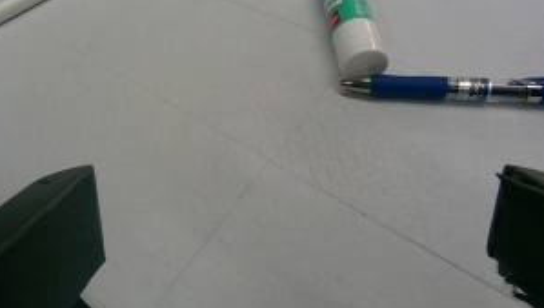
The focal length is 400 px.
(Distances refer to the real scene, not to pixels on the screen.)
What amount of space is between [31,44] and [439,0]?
29.0 cm

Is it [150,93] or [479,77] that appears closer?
[479,77]

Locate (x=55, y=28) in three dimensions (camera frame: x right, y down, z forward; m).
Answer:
(-0.167, -0.097, 0.296)

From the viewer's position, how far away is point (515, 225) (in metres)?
0.08

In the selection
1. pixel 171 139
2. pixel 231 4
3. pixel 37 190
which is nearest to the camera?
pixel 37 190

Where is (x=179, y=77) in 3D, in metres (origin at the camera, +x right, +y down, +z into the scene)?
(-0.059, -0.049, 0.250)

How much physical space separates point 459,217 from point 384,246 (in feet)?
0.12

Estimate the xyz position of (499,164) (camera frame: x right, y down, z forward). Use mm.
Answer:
(108, 5, 192)

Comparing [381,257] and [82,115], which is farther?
[82,115]

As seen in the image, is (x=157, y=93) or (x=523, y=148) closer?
(x=523, y=148)

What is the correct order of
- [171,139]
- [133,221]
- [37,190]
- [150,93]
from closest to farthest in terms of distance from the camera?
[37,190] → [133,221] → [171,139] → [150,93]

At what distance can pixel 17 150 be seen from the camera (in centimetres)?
23.9

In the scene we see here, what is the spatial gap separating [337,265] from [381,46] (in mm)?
115

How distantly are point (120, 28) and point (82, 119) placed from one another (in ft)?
0.27

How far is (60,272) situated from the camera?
7.4cm

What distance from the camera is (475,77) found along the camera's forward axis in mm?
219

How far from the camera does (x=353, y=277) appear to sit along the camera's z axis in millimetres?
174

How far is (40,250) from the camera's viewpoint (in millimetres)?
68

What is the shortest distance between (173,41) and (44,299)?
0.23 m

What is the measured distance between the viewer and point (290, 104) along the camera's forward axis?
0.23 metres

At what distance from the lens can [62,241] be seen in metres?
0.07

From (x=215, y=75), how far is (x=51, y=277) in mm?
190

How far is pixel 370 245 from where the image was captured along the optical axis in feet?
0.59
